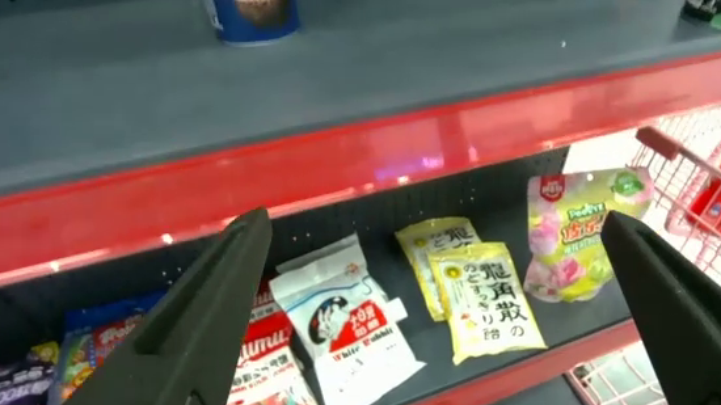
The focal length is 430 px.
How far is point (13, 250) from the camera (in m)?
0.206
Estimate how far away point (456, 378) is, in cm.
57.2
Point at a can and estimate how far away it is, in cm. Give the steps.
Position in the image: (252, 21)
Endpoints: (211, 22), (299, 22)
Apparent size = 299 - 211 = 88 px
Real size: about 6.6 cm
Depth = focal length * real size / apparent size = 430 * 6.6 / 88 = 32.2 cm
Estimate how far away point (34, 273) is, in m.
0.212
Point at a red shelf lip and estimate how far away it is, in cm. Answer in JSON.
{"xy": [68, 224], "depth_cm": 21.0}
